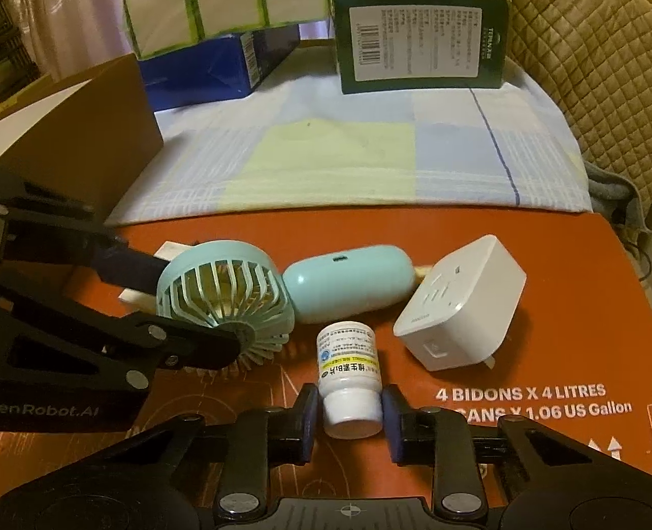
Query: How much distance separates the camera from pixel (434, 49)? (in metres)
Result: 0.354 m.
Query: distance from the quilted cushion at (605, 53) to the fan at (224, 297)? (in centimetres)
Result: 64.1 cm.
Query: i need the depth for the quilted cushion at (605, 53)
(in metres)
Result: 0.403 m.
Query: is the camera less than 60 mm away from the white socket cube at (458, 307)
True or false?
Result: False.
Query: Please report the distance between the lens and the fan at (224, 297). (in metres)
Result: 0.140 m.
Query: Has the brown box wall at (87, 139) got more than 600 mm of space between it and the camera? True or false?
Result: False.
